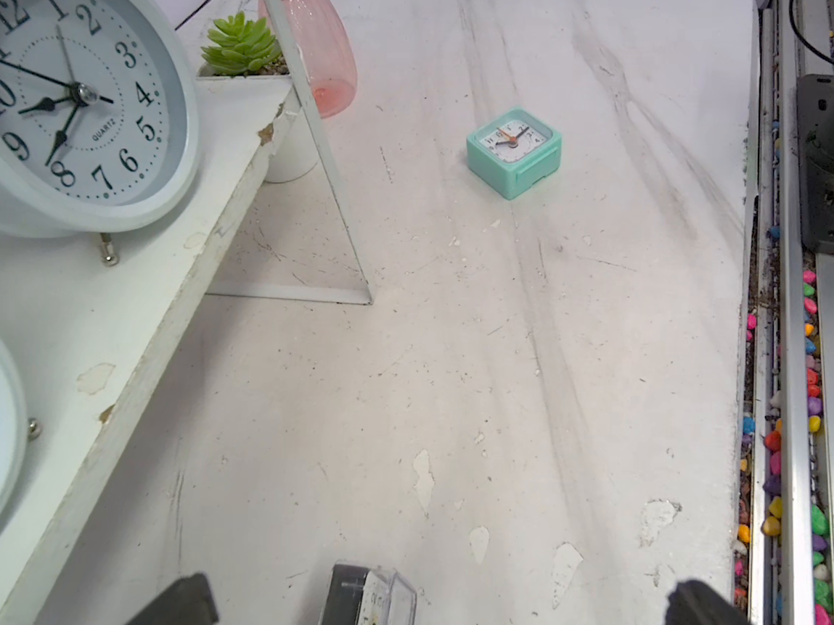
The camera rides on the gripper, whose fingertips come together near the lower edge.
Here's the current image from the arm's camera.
The left/right gap between the gripper fingers and the mint green square alarm clock measures 5.6 centimetres right.
Pointing the TCP at the mint green square alarm clock means moving it in the image up.
